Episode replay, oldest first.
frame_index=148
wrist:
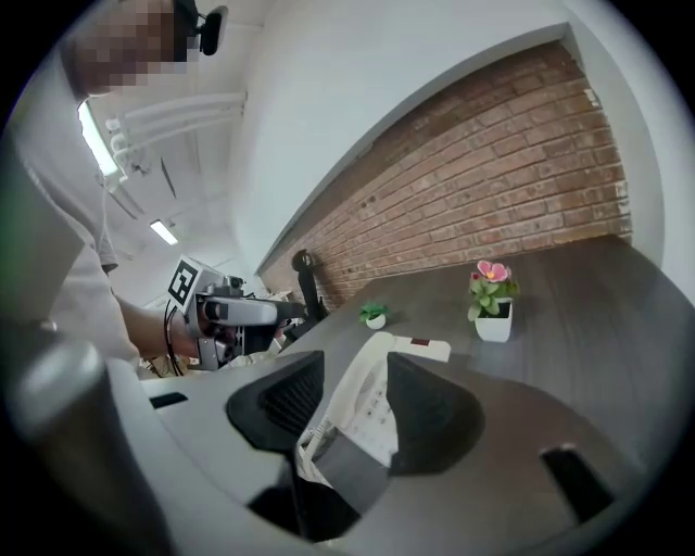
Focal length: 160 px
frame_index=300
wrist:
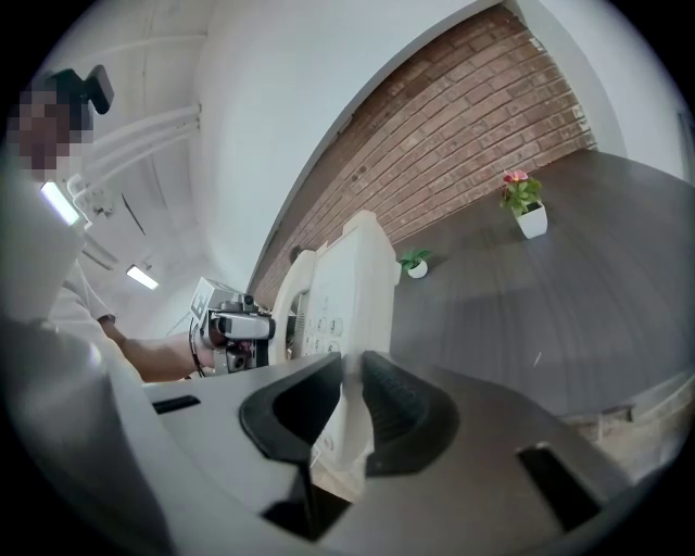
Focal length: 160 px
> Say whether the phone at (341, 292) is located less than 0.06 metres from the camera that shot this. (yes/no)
No.
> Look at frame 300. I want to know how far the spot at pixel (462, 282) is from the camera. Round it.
0.4 metres.
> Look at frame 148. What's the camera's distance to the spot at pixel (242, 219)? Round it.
2.4 metres.
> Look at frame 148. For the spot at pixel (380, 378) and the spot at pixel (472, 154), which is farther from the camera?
The spot at pixel (472, 154).
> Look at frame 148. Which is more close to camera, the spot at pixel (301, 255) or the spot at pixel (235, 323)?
The spot at pixel (235, 323).
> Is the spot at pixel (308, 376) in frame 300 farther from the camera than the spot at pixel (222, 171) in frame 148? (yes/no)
No.
